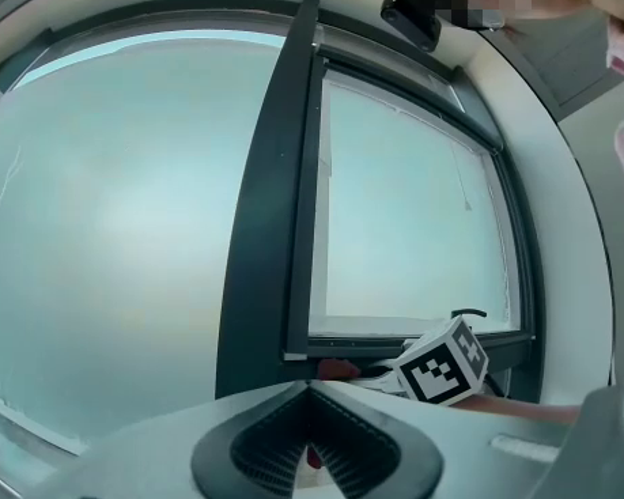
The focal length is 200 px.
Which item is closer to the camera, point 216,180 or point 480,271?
point 216,180

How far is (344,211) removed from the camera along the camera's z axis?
1.503ft

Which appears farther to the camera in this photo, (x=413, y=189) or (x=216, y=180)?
(x=413, y=189)

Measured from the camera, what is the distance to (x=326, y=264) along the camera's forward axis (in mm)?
408

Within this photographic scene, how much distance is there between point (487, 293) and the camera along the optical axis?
0.538 meters

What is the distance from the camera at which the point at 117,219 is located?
321mm

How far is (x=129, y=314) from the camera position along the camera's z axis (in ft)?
0.910

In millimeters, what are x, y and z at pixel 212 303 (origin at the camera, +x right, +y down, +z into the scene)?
(-173, 91, 326)

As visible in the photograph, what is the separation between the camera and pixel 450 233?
1.791ft

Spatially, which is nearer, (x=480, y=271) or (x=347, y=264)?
(x=347, y=264)

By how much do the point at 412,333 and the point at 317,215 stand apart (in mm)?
336

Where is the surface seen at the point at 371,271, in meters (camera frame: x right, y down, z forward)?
(0.129, 0.045, 0.433)

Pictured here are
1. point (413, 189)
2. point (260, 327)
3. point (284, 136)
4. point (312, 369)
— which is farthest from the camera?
point (413, 189)

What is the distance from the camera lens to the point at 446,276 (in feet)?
1.622

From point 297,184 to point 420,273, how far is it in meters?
0.358

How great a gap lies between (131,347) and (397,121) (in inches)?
36.46

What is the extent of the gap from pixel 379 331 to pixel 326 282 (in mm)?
155

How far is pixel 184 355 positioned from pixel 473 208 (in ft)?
3.007

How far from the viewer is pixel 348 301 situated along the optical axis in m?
0.398

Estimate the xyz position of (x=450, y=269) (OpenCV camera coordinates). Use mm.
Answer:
(380, 45, 506)

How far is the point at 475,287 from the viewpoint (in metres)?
0.523

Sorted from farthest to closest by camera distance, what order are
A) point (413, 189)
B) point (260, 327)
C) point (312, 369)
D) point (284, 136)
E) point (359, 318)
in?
point (413, 189)
point (359, 318)
point (284, 136)
point (312, 369)
point (260, 327)

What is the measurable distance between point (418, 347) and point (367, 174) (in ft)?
1.452
